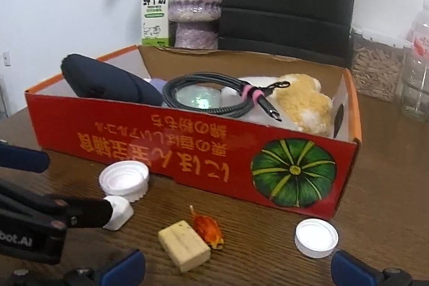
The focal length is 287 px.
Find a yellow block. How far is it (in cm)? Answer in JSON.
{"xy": [184, 251], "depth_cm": 16.9}
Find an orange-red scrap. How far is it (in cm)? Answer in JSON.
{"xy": [208, 230], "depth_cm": 18.4}
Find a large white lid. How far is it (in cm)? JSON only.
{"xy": [124, 179], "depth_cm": 21.3}
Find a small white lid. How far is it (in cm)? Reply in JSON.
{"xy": [316, 237], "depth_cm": 18.7}
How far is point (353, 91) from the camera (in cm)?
25.4
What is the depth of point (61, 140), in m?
0.25
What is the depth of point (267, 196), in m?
0.21
